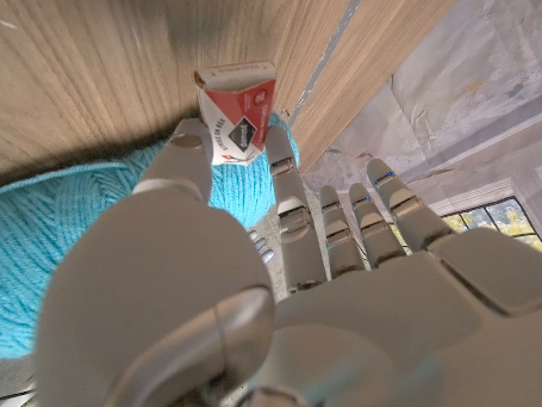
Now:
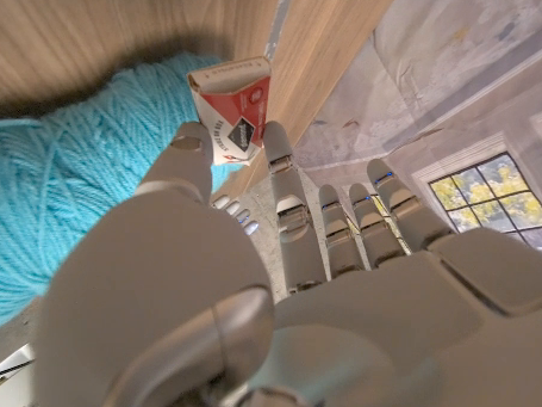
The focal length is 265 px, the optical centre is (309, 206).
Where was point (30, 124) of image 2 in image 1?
[118, 167]
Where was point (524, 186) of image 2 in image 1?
[530, 229]
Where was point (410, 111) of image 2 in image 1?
[422, 150]
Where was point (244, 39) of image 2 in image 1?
[286, 89]
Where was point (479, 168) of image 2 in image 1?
[487, 209]
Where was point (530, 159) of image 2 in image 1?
[536, 205]
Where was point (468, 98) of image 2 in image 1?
[479, 144]
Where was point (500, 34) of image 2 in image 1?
[510, 91]
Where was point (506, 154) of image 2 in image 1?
[513, 198]
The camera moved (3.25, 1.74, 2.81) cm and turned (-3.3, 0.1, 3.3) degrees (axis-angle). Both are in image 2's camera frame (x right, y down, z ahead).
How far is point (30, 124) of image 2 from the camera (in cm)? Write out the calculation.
In image 1: (118, 167)
Lens distortion: small, but non-square pixels can throw off triangulation
Depth by eye ≈ 16.9 cm
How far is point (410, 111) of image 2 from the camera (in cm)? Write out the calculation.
In image 1: (422, 150)
Lens distortion: small, but non-square pixels can throw off triangulation
Depth by eye ≈ 51.4 cm
